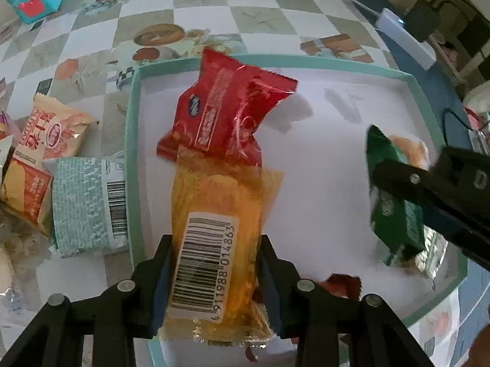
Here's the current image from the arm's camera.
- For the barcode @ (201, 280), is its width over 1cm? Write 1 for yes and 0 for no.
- 1
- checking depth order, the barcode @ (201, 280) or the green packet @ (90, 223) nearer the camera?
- The barcode.
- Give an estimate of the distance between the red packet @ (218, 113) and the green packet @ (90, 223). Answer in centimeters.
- Approximately 9.9cm.
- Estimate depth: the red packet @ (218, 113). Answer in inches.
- Approximately 5.1in.
